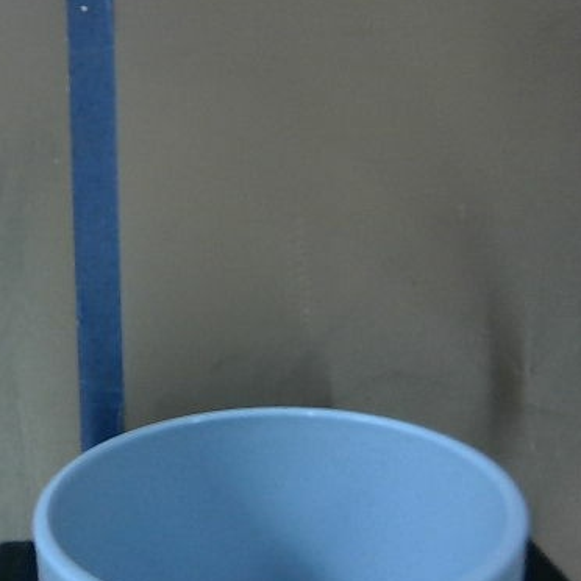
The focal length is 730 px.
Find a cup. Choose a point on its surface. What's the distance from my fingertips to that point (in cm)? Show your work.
Where the fingertips would meet: pixel (257, 554), depth ≈ 16.0 cm
Cup: pixel (253, 536), depth ≈ 15.2 cm
Ahead = object depth - fingertip depth = 15.2 - 16.0 = -0.8 cm
Right of the fingertips ≈ -0.1 cm
Down from the fingertips ≈ -0.7 cm
Total distance = sqrt(ahead^2 + right^2 + down^2) = sqrt((-0.8)^2 + (-0.1)^2 + (-0.7)^2) = 1.1 cm
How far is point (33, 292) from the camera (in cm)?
16.1
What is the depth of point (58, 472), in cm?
16.2
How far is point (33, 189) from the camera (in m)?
0.16
